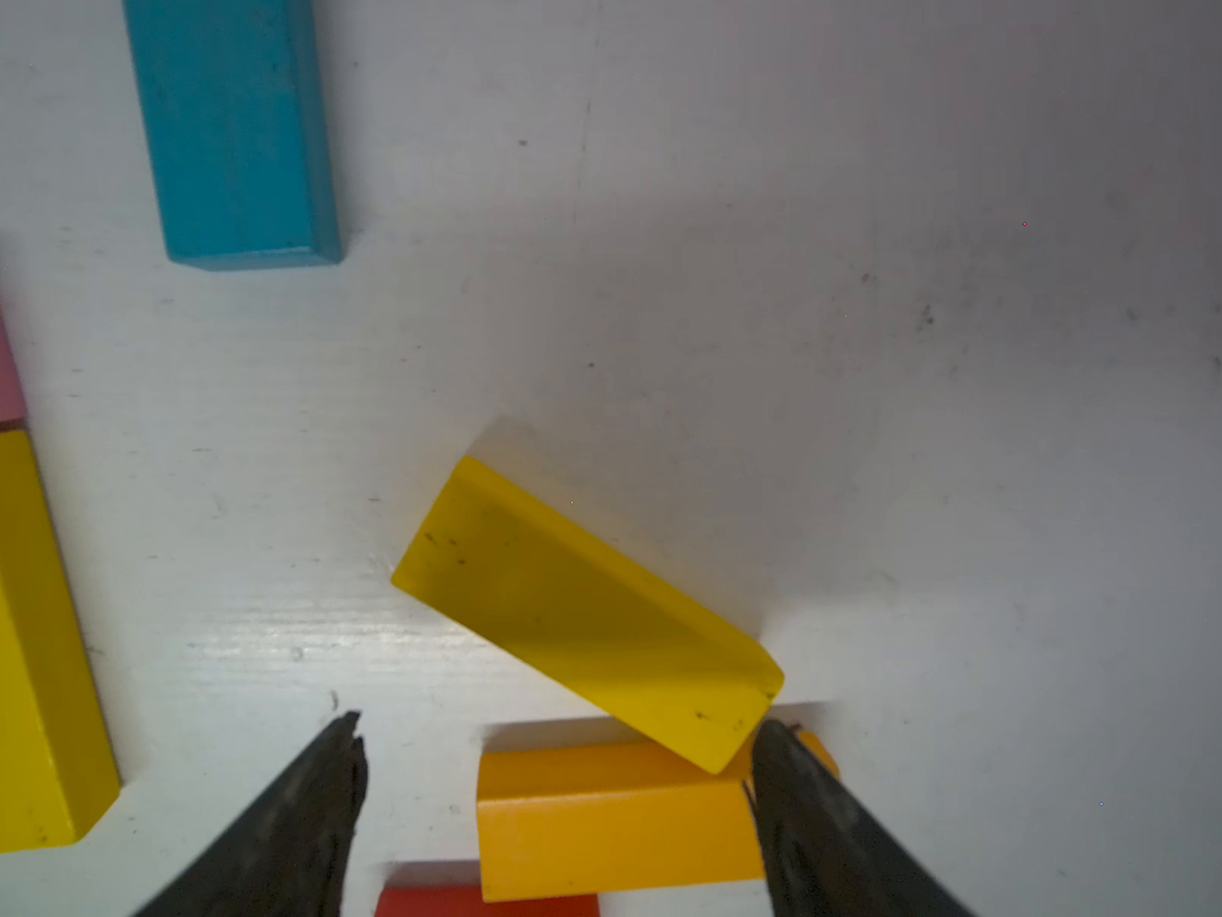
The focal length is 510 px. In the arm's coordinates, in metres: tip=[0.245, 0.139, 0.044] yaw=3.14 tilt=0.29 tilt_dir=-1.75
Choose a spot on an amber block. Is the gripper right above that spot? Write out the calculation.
Amber block: at (609, 819)
Spot straight below the gripper: (537, 680)
Error right in the picture ≈ 0.017 m
Error up in the picture ≈ -0.035 m
Picture right, in the arm's axes = (cos(yaw), sin(yaw)) = (cos(3.14), sin(3.14)) = (-1.000, 0.002)
Picture up, in the arm's axes = (-sin(yaw), cos(yaw)) = (-0.002, -1.000)
Move = error right * picture right + error up * picture up = 0.017 * (-1.000, 0.002) + (-0.035) * (-0.002, -1.000) = (-0.017, 0.035) m
New position = tip + move = (0.245, 0.139) + (-0.017, 0.035) = (0.228, 0.174) m
Distance to move = sqrt((-0.017)^2 + 0.035^2) = 0.039 m
Lined up (within 0.02 m)? 0.039 >= 0.02, so no
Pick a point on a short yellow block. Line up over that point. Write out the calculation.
Short yellow block: at (589, 617)
Spot straight below the gripper: (537, 680)
Error right in the picture ≈ 0.011 m
Error up in the picture ≈ 0.015 m
Picture right, in the arm's axes = (cos(yaw), sin(yaw)) = (cos(3.14), sin(3.14)) = (-1.000, 0.002)
Picture up, in the arm's axes = (-sin(yaw), cos(yaw)) = (-0.002, -1.000)
Move = error right * picture right + error up * picture up = 0.011 * (-1.000, 0.002) + 0.015 * (-0.002, -1.000) = (-0.011, -0.015) m
New position = tip + move = (0.245, 0.139) + (-0.011, -0.015) = (0.234, 0.124) m
Distance to move = sqrt((-0.011)^2 + (-0.015)^2) = 0.019 m
Already lined up (within 0.02 m)? 0.019 < 0.02, so yes
